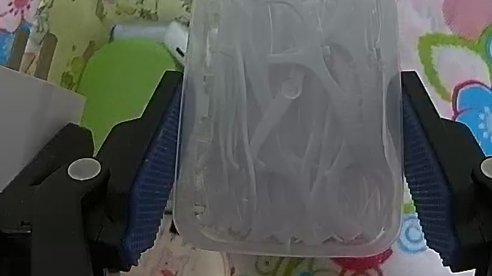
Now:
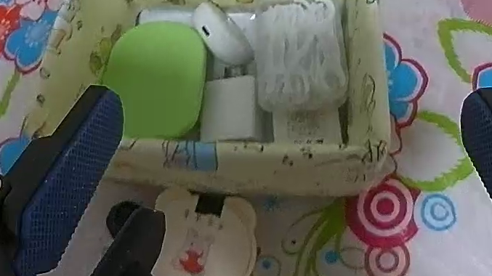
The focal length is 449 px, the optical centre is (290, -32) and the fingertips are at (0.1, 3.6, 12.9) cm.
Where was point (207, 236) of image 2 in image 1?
[181, 256]
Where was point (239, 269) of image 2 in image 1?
out of view
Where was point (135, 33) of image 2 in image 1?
[108, 50]
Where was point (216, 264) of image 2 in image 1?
out of view
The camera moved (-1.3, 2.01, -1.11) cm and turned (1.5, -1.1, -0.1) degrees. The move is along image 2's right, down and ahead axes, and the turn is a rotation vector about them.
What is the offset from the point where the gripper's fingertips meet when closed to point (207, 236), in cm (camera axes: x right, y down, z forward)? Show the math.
Match in image 1: (181, 256)
Lens distortion: too large to triangulate
Depth ≈ 24.9 cm
Right of the camera ≈ -5.4 cm
Down from the camera ≈ 17.4 cm
Offset = (right, down, depth) − fingertips = (-5.4, 17.4, 24.9) − (0.1, 3.6, 12.9) = (-5.5, 13.8, 12.0) cm
Between the fingers? no
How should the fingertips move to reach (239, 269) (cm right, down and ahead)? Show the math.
Match in image 1: out of view, so can't triangulate
Depth ≈ 23.3 cm
Right of the camera ≈ -3.2 cm
Down from the camera ≈ 18.9 cm
Offset = (right, down, depth) − fingertips = (-3.2, 18.9, 23.3) − (0.1, 3.6, 12.9) = (-3.3, 15.3, 10.4) cm
Between the fingers? no
